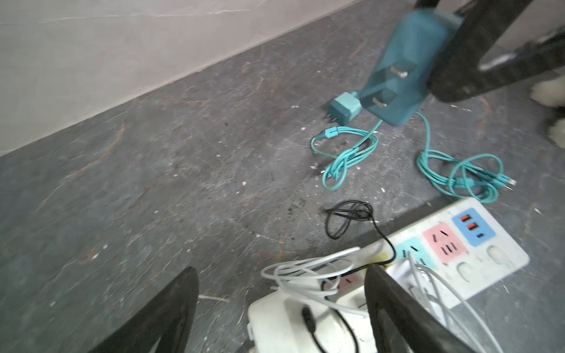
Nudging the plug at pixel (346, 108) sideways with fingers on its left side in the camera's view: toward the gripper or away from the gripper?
away from the gripper
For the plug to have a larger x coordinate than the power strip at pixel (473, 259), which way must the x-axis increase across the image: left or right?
left
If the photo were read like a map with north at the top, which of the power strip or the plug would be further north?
the plug
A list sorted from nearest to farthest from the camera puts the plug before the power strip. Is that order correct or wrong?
wrong
